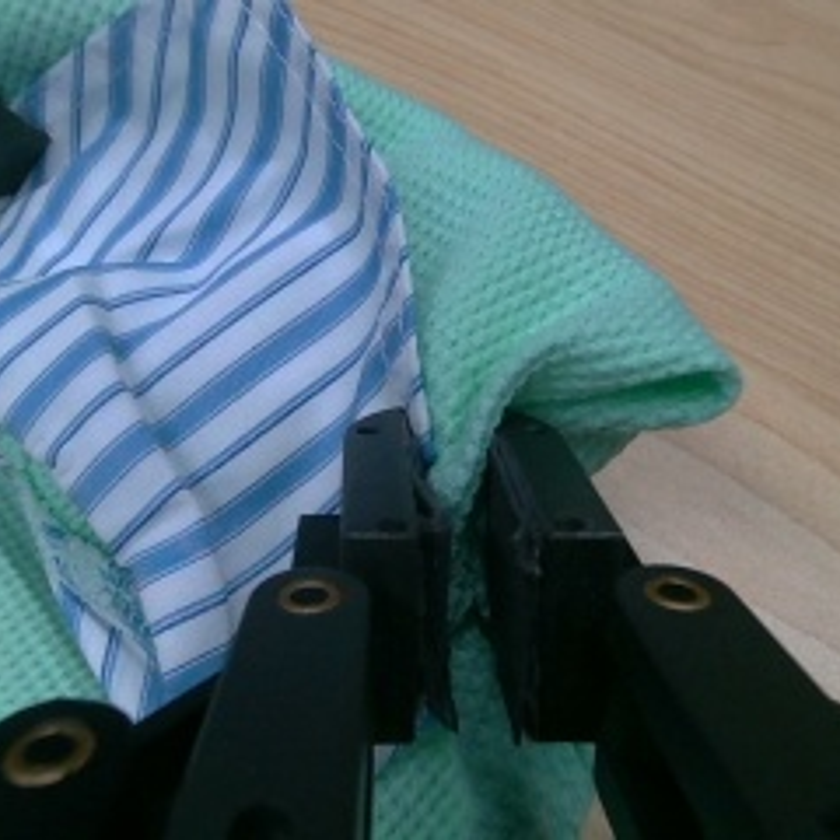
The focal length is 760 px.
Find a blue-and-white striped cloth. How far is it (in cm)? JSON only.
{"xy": [141, 323], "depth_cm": 11.2}
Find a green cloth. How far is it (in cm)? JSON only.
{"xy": [558, 334], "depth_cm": 8.9}
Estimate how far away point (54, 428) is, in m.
0.098
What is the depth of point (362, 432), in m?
0.092
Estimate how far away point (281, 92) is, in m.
0.118
